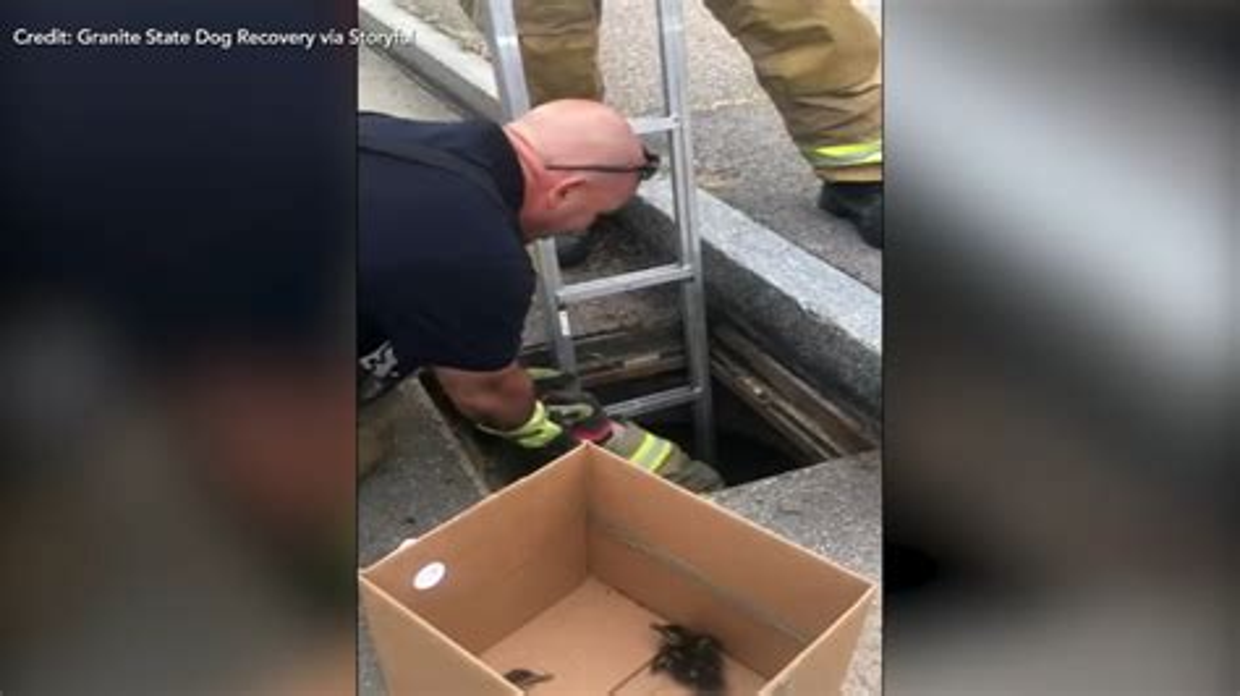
[INFO] the navy blue shirt depth estimate: 2.30 metres
[INFO] depth reading for the firefighter's glove at pixel (534, 433): 2.62 metres
[INFO] estimated 3D distance, the eyeglasses at pixel (610, 168) to the firefighter's glove at pixel (534, 433): 0.39 metres
[INFO] the storm drain opening z-depth: 2.95 metres
[INFO] the eyeglasses camera range: 2.60 metres
